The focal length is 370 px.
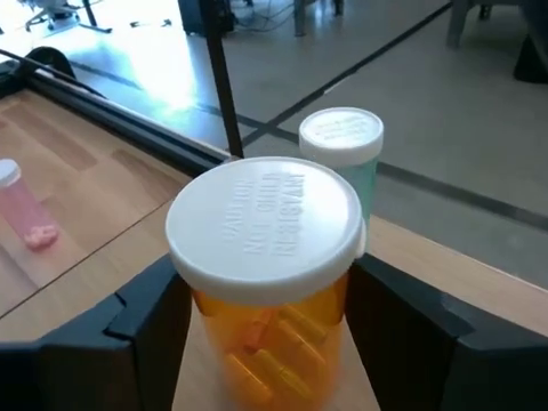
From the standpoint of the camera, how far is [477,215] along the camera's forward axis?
140.3cm

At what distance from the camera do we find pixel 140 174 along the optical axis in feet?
1.003

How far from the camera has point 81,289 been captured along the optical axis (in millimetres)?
216

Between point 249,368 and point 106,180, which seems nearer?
point 249,368

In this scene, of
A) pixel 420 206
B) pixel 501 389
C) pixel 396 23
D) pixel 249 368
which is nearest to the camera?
pixel 501 389

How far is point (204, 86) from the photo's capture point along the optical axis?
2.406 metres

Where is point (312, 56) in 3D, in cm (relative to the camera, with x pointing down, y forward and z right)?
(-109.7, 277.2, 27.6)

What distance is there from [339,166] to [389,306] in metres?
0.051

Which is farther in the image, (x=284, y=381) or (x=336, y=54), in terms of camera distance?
(x=336, y=54)

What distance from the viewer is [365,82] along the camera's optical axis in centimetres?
233.8

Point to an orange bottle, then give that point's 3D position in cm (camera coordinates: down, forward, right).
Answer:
(265, 274), at (1.3, 7.1, -0.2)

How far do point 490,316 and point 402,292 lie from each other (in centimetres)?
1.5

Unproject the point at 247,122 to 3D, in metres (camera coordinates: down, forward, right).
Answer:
(-0.468, 2.104, -0.155)

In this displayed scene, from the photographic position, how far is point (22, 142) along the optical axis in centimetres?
37.4

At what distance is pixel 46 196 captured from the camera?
293mm

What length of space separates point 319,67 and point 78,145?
247.5cm

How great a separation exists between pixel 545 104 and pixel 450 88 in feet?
1.461

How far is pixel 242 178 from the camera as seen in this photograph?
94 mm
